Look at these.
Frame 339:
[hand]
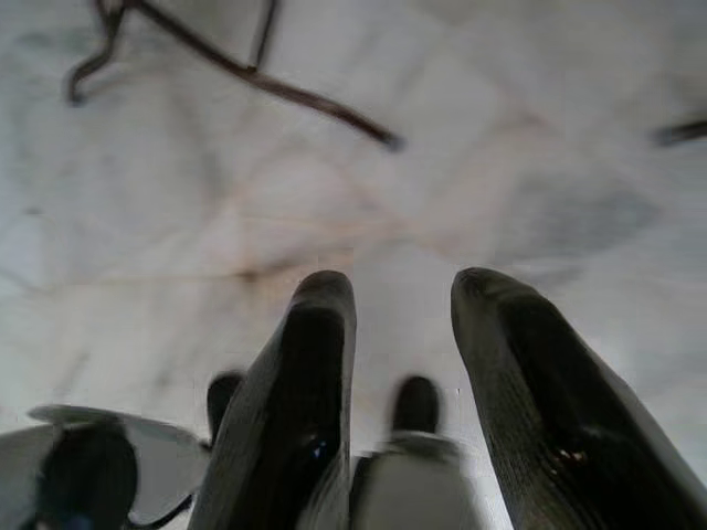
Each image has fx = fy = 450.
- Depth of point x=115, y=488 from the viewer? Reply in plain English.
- Roughly 0.312 metres.
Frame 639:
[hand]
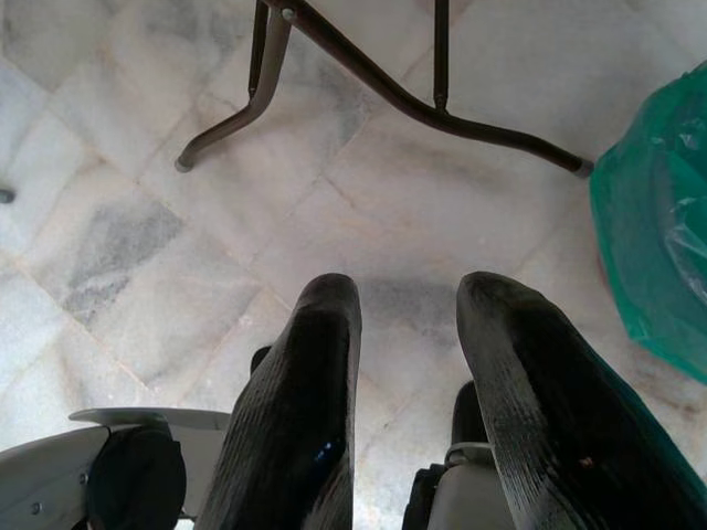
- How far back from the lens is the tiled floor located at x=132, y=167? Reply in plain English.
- The camera is 0.801 metres from the tiled floor located at x=132, y=167.
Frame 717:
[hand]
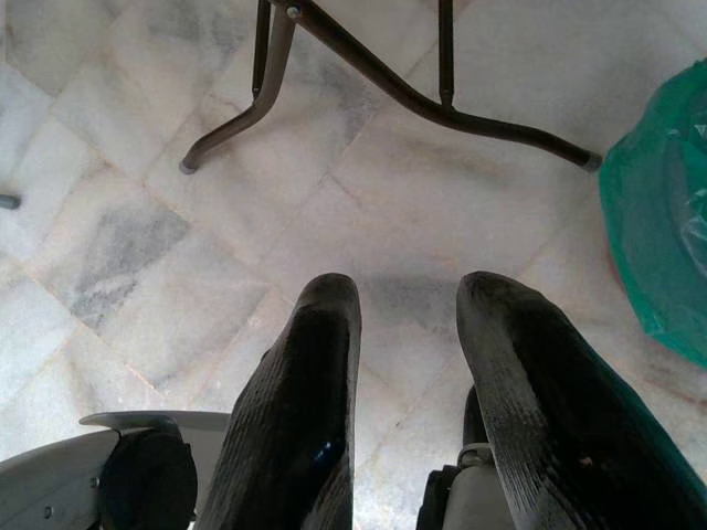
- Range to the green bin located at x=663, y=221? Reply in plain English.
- It's about 0.357 metres away.
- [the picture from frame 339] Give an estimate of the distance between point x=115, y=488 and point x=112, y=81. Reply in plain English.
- Just about 0.821 metres.
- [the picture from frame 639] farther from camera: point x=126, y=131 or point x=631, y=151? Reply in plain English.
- Point x=126, y=131 is deeper.
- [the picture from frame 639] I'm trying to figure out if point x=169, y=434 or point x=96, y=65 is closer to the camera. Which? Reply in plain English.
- point x=169, y=434
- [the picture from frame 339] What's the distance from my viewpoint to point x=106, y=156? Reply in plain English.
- The depth is 0.845 metres.
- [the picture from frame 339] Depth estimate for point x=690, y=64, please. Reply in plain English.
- Roughly 0.802 metres from the viewpoint.
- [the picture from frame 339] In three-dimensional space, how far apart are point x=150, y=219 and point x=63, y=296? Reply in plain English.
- approx 0.217 metres
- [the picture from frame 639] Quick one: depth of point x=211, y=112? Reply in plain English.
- It's roughly 0.782 metres from the lens.
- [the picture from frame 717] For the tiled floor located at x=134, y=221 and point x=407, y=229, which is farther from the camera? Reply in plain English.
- the tiled floor located at x=134, y=221
